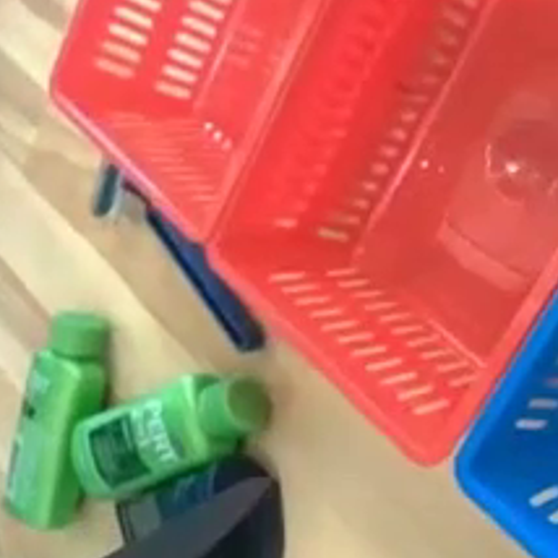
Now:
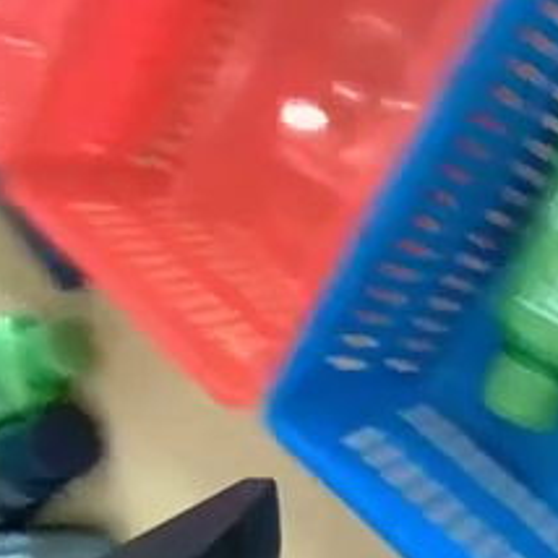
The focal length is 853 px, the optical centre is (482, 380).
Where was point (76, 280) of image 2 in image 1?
[257, 345]
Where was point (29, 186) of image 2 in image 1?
[234, 258]
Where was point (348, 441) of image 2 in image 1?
[531, 498]
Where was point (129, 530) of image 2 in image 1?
out of view
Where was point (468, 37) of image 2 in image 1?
out of view
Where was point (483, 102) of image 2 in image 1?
out of view
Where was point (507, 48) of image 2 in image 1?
out of view
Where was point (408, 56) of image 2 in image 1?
out of view
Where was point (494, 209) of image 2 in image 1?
out of view
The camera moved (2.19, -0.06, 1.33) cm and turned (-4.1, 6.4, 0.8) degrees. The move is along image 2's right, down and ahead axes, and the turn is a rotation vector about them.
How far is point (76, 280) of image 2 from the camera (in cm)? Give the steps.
Match in image 1: (257, 345)
Lens distortion: small
With the camera's turn undone = (257, 345) rotated by (4.1, -6.4, -0.8) degrees = (149, 285)
Shift in x = 149 − 76 = 73 px
Pixels from centre = 149 − 482 = -333 px
Depth = (focal length × move right − pixels from centre × move ahead) / shift = (853 × 2.19 − (-333) × 1.33) / 73 = (1868.07 − (-442.89)) / 73 = 2310.96 / 73 = 31.7 cm
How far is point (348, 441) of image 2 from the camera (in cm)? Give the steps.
Match in image 1: (531, 498)
Lens distortion: small
With the camera's turn undone = (531, 498) rotated by (4.1, -6.4, -0.8) degrees = (437, 436)
Shift in x = 437 − 348 = 89 px
Pixels from centre = 437 − 482 = -45 px
Depth = (focal length × move right − pixels from centre × move ahead) / shift = (853 × 2.19 − (-45) × 1.33) / 89 = (1868.07 − (-59.85)) / 89 = 1927.92 / 89 = 21.7 cm
